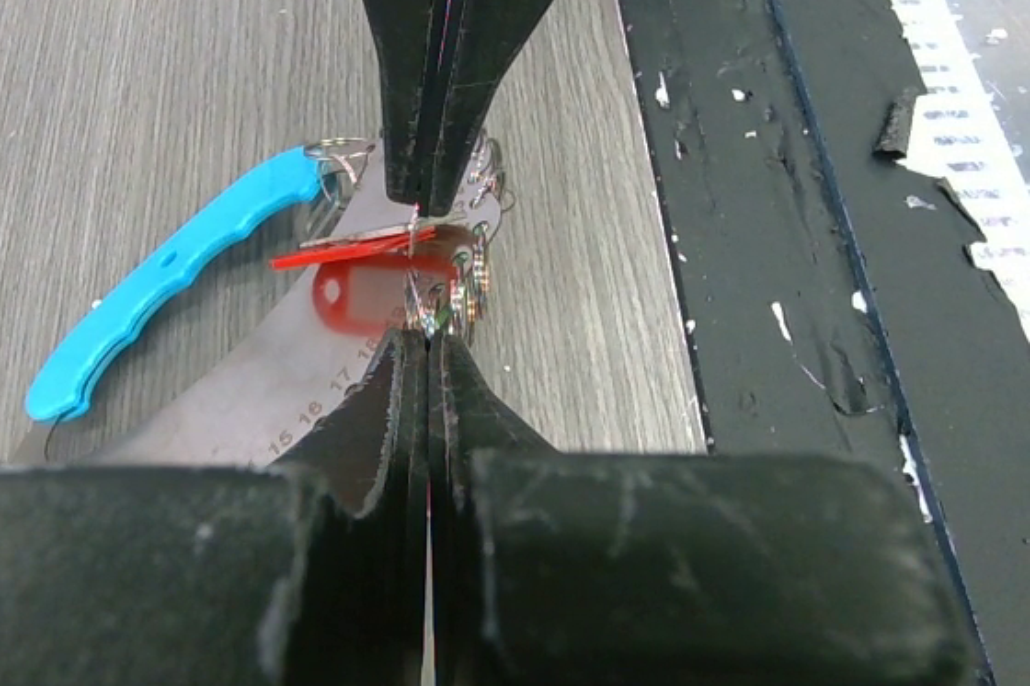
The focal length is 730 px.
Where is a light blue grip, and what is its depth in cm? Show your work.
Location: (280, 182)
Endpoints: (29, 415), (306, 156)
Size in pixels = √((306 − 29)² + (415 − 156)²) = 379 px
Physical size ≈ 11.4 cm
Distance from the camera = focal length × physical size ÷ size in pixels = 730 × 11.4 ÷ 379 = 22.0 cm
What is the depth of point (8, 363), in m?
0.229
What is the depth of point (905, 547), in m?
0.032
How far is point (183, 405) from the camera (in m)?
0.177
